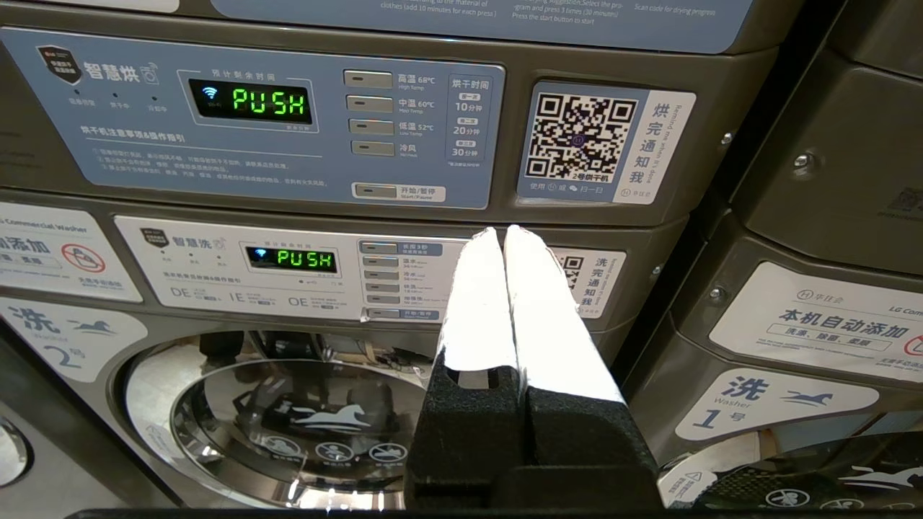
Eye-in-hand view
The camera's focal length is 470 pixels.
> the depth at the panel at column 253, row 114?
Estimated at 28.8 centimeters.
